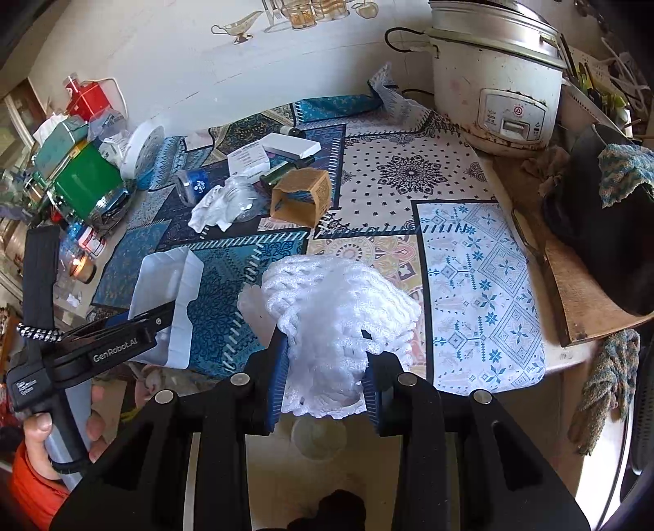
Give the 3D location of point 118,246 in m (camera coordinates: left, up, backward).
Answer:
(0.481, 0.058, -0.459)

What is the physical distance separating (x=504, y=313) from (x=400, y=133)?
36.9 cm

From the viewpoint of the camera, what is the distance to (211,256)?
0.34 metres

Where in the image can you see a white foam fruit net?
(335, 311)

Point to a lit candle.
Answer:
(82, 268)

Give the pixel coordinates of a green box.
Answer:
(86,180)

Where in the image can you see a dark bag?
(605, 229)

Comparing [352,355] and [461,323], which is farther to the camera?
[461,323]

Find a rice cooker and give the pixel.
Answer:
(495, 78)

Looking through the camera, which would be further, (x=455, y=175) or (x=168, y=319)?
(x=455, y=175)

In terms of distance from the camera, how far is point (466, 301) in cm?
21.5

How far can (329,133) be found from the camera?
46.2 centimetres

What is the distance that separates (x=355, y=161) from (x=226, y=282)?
0.27 m

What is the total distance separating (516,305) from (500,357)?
0.06 m

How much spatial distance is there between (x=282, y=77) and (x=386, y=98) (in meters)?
0.26

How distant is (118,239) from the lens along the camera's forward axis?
47.8 centimetres

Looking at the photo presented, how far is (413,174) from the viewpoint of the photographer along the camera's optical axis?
13.04 inches

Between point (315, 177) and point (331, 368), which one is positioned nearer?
point (331, 368)

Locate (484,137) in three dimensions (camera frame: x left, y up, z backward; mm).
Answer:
(-253, 204, -288)

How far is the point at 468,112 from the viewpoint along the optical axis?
278 millimetres

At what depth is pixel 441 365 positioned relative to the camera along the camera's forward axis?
0.19 m

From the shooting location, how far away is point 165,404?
0.06m
